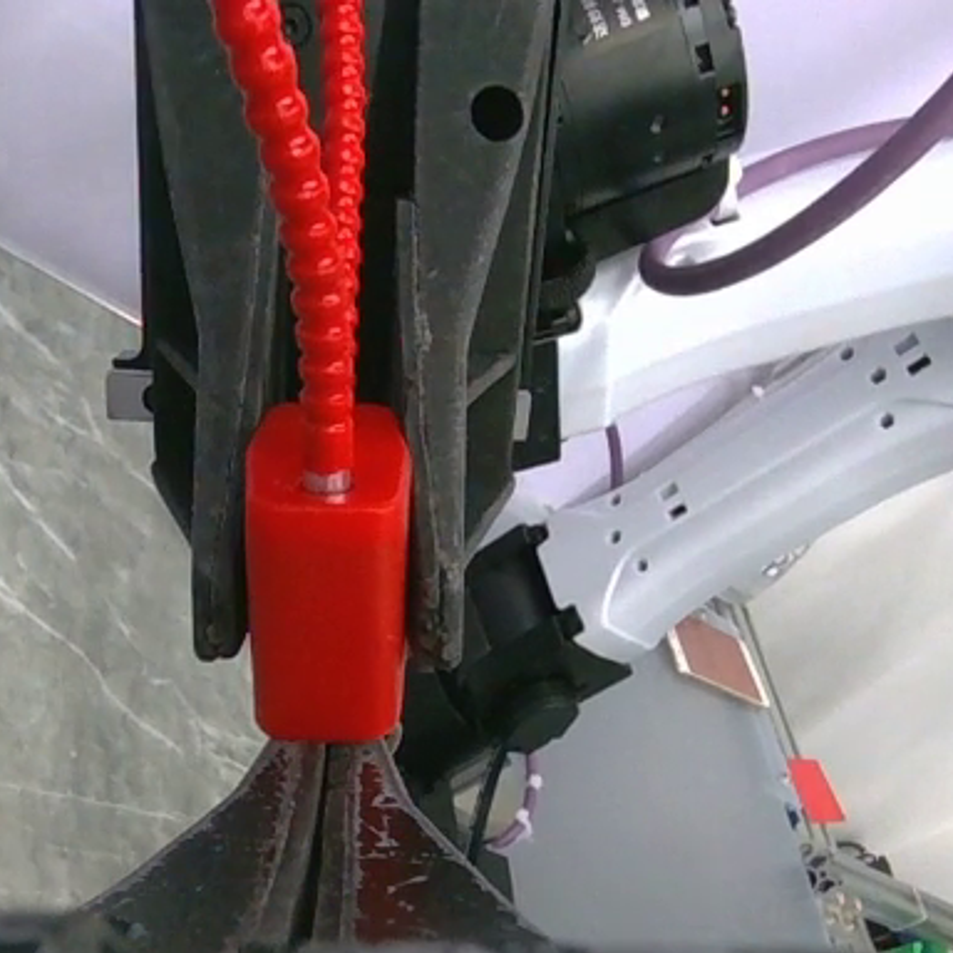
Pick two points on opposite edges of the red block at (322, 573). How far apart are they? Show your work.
Physical size ≈ 1.7 cm
Opposite edges: (249, 573), (405, 573)
Size in pixels = 405 - 249 = 156 px
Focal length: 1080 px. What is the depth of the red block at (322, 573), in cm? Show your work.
Depth = focal length * physical size / size in pixels = 1080 * 1.7 / 156 = 11.8 cm
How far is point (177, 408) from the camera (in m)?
0.184
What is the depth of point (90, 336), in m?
0.598
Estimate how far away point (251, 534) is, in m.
0.115
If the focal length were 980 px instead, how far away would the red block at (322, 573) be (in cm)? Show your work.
Depth = focal length * physical size / size in pixels = 980 * 1.7 / 156 = 10.7 cm
